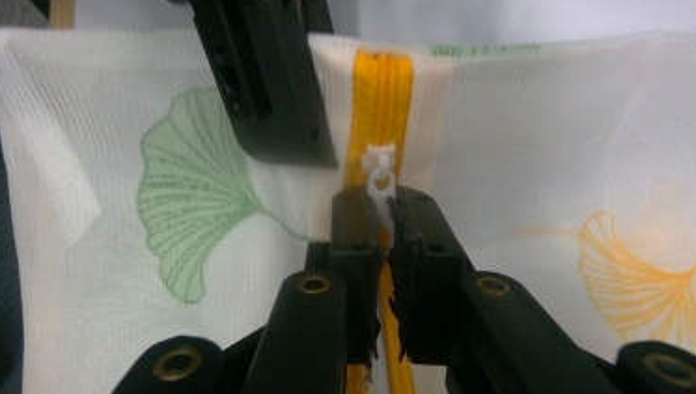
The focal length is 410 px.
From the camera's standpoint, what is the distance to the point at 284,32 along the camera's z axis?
0.08 meters

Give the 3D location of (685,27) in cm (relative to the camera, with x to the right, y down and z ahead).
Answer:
(12.3, -6.2, 15.1)

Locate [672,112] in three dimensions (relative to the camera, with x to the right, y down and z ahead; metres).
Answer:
(0.109, -0.028, 0.138)

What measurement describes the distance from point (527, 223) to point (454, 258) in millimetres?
69

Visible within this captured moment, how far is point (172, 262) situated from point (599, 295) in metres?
0.13

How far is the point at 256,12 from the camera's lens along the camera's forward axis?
78 mm

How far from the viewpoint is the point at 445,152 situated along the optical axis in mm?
102

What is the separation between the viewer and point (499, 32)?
142 mm

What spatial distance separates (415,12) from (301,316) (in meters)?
0.12

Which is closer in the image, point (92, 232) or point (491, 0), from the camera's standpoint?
point (92, 232)

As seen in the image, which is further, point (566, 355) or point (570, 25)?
point (570, 25)

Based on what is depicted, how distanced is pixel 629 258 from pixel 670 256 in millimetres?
14

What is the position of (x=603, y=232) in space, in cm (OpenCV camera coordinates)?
(8.1, 1.1, 13.0)

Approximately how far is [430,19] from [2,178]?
0.653 feet

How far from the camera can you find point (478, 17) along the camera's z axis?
143 millimetres

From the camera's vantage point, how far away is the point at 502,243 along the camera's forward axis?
12.2cm

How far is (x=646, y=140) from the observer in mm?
136

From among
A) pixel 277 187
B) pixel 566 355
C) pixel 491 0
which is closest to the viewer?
pixel 566 355

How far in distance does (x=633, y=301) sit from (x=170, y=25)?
0.560 feet

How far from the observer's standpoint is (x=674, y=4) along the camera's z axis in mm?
153

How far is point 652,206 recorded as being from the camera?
133mm

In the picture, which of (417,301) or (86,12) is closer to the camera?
(417,301)

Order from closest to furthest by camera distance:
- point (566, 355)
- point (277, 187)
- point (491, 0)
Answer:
point (566, 355), point (277, 187), point (491, 0)
